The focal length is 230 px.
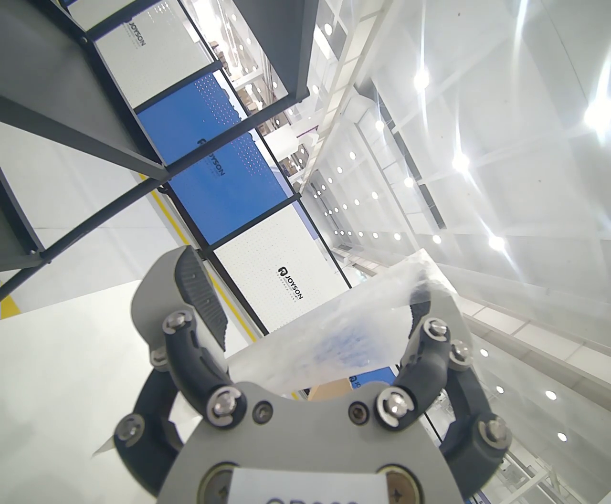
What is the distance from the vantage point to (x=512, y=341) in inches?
299.97

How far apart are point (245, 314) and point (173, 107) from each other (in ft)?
7.07

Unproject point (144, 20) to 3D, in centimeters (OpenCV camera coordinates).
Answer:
(-157.4, -216.0, 190.8)

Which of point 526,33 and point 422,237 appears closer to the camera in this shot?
point 526,33

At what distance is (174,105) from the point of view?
2086mm

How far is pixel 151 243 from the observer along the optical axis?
1593 mm

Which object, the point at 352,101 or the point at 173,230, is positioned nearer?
the point at 173,230

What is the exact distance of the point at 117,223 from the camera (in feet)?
4.52

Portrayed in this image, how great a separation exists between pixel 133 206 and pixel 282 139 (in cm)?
927.4

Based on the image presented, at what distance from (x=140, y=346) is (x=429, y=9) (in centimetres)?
856.6

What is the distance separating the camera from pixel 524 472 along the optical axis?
6603 millimetres

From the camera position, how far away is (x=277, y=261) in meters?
2.37

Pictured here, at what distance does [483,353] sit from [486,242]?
4.38m

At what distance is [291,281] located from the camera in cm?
241.3

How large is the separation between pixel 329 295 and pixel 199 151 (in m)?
2.15

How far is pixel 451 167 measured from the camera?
7747 mm

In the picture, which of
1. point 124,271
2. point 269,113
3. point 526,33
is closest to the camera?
point 269,113

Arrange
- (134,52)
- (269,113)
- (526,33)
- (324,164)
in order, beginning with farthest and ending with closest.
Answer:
(324,164) > (526,33) > (134,52) > (269,113)

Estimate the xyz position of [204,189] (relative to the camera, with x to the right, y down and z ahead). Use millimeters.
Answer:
(-1057, -615, 2204)

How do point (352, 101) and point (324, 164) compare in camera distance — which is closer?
point (352, 101)

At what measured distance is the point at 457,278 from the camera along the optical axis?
32.761 feet

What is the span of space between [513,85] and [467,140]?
195.8 cm

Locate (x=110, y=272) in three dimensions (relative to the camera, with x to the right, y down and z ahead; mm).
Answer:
(-1044, 105, 1132)
